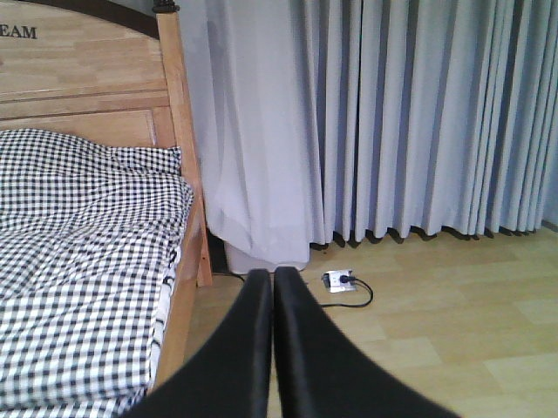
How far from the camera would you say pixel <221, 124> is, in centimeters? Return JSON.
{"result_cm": 159.4}

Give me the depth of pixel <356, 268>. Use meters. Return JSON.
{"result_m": 1.780}

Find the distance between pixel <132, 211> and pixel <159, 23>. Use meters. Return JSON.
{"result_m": 0.588}

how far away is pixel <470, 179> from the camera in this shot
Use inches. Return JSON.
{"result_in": 71.8}

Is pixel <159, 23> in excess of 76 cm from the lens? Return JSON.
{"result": true}

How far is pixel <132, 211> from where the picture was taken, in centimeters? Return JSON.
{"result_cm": 117.9}

